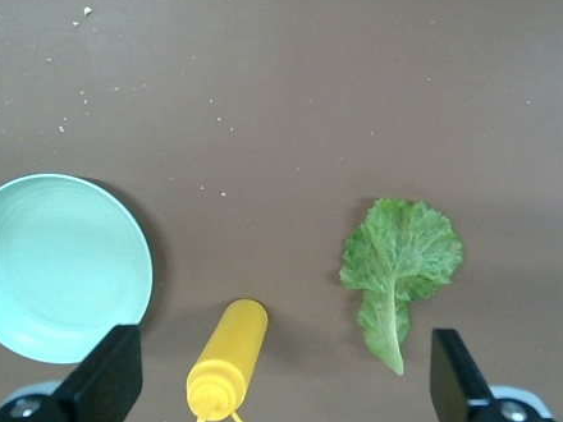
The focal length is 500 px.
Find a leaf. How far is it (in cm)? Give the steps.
Pixel: (403, 252)
Edge pixels: (362, 328), (428, 205)
Size in the image = √((428 - 362)² + (328 - 205)²) = 140 px
Physical size ≈ 14.2 cm
Depth = focal length · physical size / size in the image = 500 · 14.2 / 140 = 50.7 cm
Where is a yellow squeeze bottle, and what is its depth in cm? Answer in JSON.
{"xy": [219, 377], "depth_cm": 37.4}
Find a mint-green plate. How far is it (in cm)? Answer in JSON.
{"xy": [54, 253], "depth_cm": 51.7}
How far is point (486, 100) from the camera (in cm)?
49.3
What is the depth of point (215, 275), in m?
0.520
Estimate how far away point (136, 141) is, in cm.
50.5
